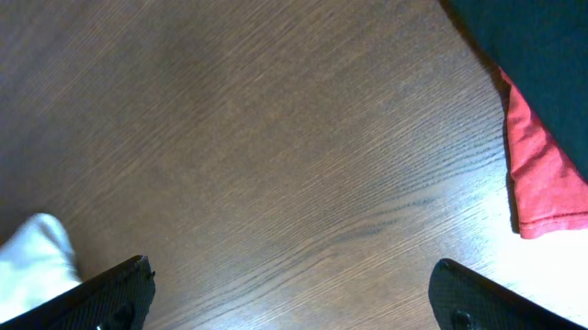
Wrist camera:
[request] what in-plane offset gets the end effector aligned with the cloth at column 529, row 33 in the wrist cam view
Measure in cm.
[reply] 16.2 cm right; 6.9 cm up
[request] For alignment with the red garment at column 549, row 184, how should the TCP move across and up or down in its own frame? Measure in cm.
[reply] 19.7 cm right; 3.7 cm down
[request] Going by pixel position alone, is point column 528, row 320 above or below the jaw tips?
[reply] Below
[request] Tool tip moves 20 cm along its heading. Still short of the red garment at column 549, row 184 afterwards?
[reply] No
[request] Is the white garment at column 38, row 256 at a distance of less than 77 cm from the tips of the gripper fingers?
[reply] Yes
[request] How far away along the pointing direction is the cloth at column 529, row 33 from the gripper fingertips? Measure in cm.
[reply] About 15.0 cm
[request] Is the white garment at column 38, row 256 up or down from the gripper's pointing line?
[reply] Down
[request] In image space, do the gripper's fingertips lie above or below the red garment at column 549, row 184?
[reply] Below
